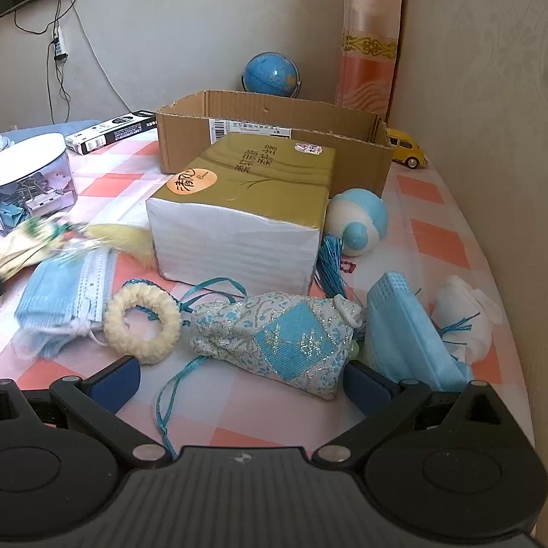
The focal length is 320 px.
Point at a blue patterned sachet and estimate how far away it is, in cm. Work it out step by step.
Position in the image: (279, 338)
Endpoints: (203, 303), (348, 354)
Size in pixels = sqrt((348 - 203)**2 + (354 - 303)**2) = 154 px
True size ~ 7.3 cm
Depth = focal length * true size / size in pixels = 320 * 7.3 / 154 = 15.2 cm
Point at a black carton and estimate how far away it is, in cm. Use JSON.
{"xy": [114, 130], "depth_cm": 40.0}
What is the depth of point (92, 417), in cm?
6.5
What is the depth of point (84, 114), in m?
1.307
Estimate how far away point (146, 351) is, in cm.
15.1
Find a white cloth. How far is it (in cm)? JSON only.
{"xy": [468, 312], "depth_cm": 13.7}
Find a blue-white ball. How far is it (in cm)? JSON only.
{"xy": [359, 221], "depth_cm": 19.5}
